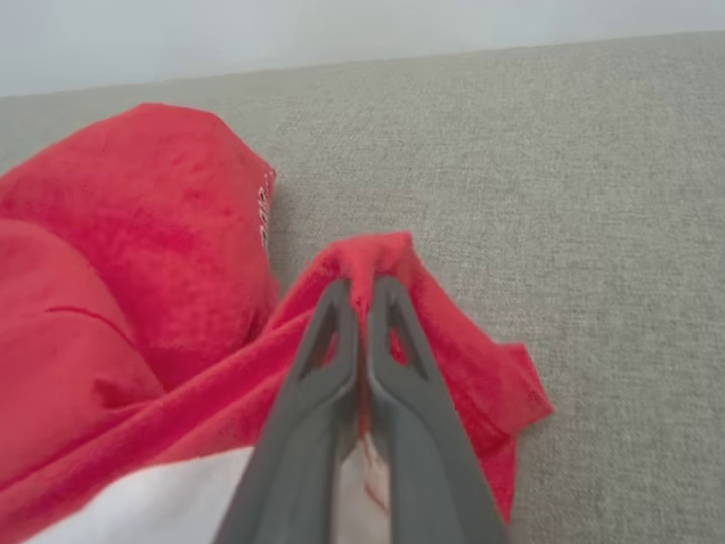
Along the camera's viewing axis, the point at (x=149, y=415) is 0.11 metres out.
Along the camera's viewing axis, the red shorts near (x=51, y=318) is 0.13 metres out.
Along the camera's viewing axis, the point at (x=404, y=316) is 0.10 metres out.
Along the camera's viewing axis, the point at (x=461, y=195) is 0.21 metres out.
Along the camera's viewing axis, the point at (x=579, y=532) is 0.12 metres out.
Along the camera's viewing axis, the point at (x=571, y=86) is 0.26 metres out.
